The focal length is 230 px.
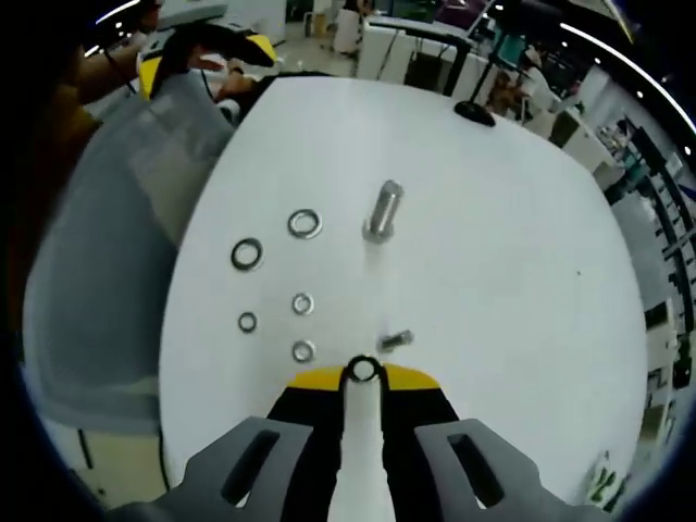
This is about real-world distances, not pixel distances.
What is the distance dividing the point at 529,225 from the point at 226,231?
0.411m

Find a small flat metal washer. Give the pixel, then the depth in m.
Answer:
(362, 371), 0.177 m

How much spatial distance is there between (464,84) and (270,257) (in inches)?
80.28

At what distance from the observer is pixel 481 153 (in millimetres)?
336

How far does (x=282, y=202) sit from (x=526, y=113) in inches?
77.37

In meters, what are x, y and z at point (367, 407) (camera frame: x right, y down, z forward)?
(0.009, 0.120, 0.167)

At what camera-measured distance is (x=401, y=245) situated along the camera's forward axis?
234 millimetres

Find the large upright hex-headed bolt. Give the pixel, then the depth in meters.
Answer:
(383, 212), 0.199 meters

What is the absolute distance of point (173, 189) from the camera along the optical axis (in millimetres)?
215

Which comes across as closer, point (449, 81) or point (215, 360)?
point (215, 360)

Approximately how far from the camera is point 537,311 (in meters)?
0.221

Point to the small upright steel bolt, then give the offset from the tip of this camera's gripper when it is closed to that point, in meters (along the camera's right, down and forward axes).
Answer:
(396, 340), offset (0.024, -0.009, 0.026)

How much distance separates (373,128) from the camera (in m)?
0.319

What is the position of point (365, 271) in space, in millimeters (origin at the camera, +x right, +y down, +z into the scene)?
(9, 7, 218)

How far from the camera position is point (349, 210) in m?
0.245

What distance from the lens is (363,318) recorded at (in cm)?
19.9

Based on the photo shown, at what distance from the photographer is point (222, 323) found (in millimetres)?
181

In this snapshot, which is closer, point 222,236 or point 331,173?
point 222,236

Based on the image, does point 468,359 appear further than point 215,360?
Yes

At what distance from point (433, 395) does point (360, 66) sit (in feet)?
7.102
